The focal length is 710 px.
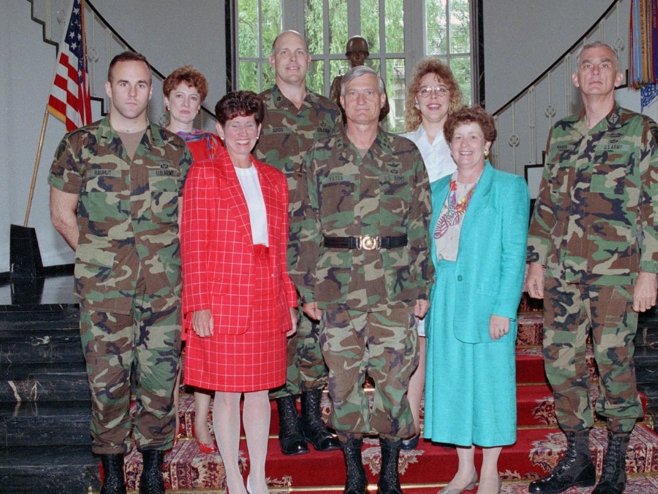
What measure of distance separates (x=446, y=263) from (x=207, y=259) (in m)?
0.87

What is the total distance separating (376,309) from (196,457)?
103 centimetres

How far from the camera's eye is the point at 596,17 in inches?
293

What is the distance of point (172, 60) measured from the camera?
7933 millimetres

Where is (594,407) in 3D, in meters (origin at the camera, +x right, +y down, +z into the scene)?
(1.18, 0.72, 3.10)

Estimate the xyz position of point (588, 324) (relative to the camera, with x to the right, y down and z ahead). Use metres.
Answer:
(0.98, 0.29, 2.63)

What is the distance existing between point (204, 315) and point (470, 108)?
121 centimetres

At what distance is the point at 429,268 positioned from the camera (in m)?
2.60

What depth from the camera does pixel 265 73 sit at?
8373 mm

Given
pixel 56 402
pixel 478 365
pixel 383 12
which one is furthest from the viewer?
pixel 383 12

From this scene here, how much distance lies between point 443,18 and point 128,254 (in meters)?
6.73

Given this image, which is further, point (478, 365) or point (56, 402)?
point (56, 402)

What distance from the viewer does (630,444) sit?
2.89m

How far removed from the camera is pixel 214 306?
2510 mm

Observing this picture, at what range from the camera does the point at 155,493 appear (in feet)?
8.72

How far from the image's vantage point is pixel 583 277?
2572 millimetres

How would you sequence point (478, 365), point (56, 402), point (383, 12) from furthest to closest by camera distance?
point (383, 12)
point (56, 402)
point (478, 365)

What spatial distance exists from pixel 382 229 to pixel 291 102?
2.86 ft

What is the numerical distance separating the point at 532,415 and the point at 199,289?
1.61 m

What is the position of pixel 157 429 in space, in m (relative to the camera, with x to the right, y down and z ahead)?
(-0.62, 0.66, 2.63)

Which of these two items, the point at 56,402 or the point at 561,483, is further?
the point at 56,402

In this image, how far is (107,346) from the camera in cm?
257

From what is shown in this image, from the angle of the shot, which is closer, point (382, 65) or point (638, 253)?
point (638, 253)
